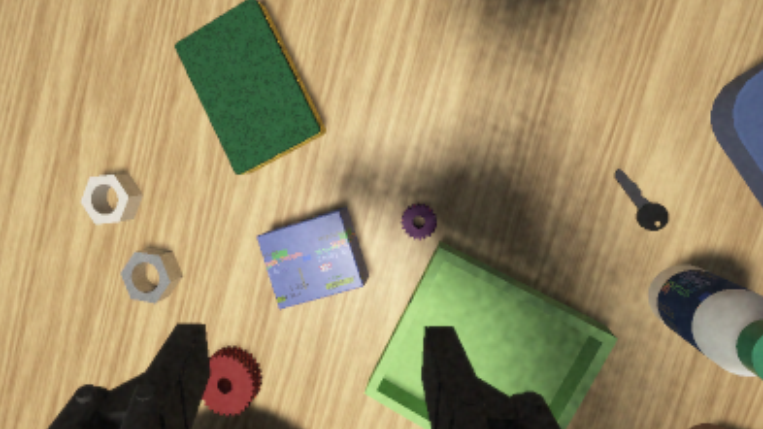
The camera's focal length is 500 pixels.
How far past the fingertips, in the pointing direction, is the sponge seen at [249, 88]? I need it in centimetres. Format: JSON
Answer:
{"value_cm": 23.7}
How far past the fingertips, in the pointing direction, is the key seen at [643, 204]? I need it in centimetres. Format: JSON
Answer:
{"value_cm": 18.7}
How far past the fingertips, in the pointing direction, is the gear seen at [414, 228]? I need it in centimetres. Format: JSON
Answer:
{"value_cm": 19.7}
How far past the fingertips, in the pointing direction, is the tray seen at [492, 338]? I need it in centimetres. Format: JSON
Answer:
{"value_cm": 17.4}
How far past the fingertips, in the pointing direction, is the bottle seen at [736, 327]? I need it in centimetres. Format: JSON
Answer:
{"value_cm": 9.0}
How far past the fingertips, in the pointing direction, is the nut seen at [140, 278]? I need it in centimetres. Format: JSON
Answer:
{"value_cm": 22.6}
